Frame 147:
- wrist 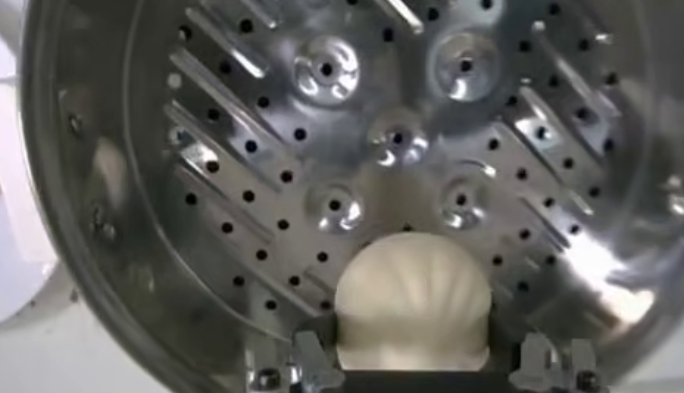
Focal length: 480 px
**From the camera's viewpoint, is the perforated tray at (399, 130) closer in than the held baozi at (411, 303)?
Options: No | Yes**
No

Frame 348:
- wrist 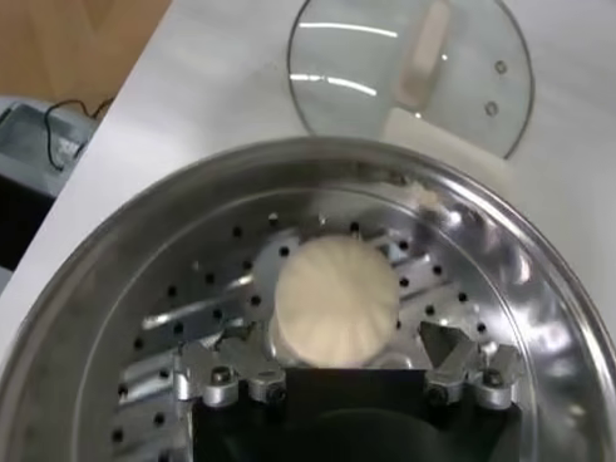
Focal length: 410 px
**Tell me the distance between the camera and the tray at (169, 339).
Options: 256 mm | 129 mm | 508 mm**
256 mm

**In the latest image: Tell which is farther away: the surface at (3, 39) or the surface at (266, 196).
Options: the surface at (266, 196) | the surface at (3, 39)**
the surface at (3, 39)

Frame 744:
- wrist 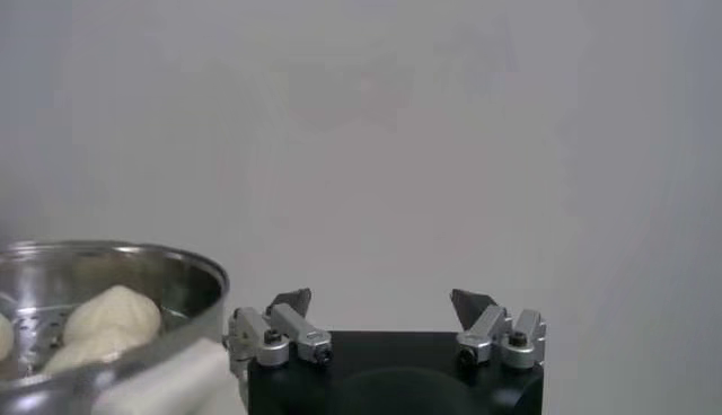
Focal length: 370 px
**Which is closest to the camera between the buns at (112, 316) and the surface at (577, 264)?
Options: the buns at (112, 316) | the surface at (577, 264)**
the buns at (112, 316)

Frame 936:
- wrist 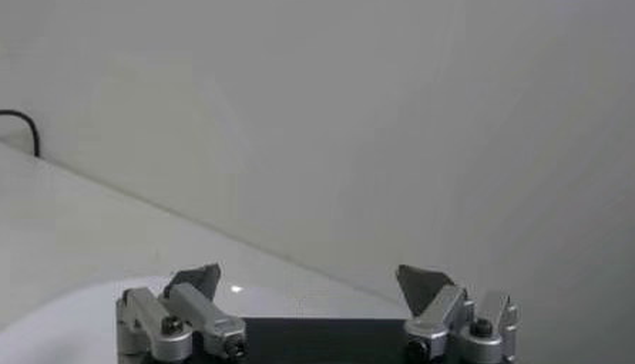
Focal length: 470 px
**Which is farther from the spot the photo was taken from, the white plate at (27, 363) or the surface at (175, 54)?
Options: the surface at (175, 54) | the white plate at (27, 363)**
the surface at (175, 54)

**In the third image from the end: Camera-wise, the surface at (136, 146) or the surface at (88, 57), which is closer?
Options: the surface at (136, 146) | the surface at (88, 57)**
the surface at (136, 146)

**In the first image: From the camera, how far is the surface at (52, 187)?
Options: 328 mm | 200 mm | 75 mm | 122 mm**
200 mm

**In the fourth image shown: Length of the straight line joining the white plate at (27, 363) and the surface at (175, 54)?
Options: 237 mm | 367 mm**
367 mm

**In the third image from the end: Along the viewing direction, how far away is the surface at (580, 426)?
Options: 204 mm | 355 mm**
204 mm

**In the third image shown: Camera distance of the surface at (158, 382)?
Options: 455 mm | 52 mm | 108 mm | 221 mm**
221 mm

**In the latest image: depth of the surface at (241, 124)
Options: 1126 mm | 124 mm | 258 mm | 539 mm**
539 mm

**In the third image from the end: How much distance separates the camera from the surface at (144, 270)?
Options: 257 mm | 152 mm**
257 mm

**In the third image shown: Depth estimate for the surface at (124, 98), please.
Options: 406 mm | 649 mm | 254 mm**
649 mm

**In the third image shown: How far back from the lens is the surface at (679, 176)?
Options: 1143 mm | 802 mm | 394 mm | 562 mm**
394 mm

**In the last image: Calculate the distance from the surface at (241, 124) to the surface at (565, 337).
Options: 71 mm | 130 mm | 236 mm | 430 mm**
430 mm

